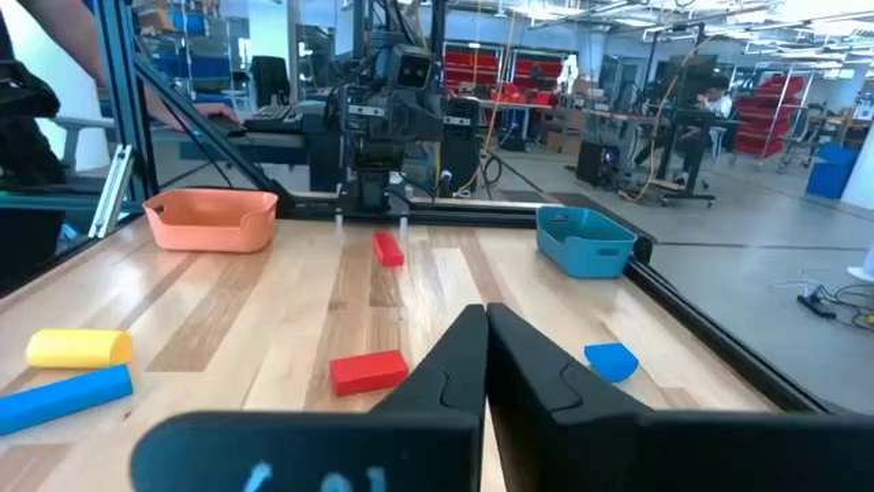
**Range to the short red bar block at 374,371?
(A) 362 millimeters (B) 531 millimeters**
A

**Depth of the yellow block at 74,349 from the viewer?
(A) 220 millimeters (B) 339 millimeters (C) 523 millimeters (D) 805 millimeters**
B

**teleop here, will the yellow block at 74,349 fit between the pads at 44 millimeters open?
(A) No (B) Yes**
B

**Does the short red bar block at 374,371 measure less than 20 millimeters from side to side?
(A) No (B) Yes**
A

